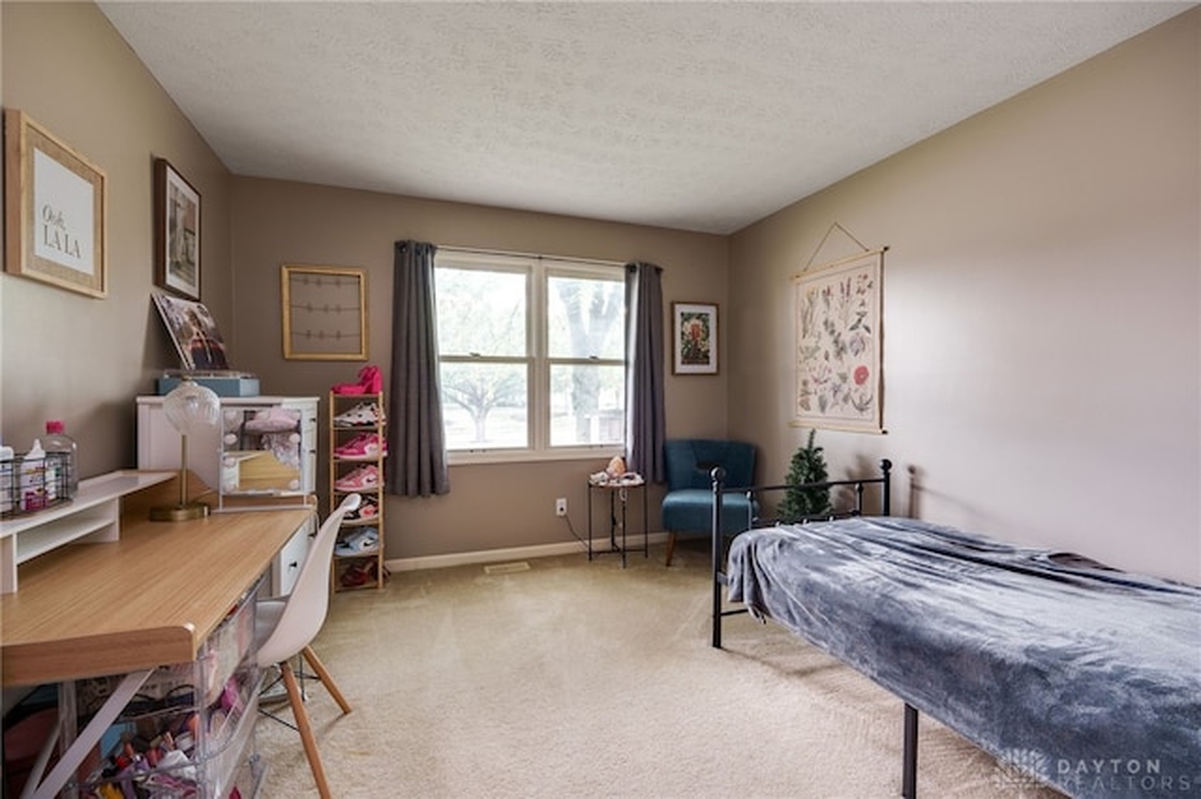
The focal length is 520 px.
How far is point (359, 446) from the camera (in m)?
3.219
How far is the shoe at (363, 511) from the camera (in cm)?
324.5
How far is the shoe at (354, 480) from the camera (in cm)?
321.8
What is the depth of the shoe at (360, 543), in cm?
323.2
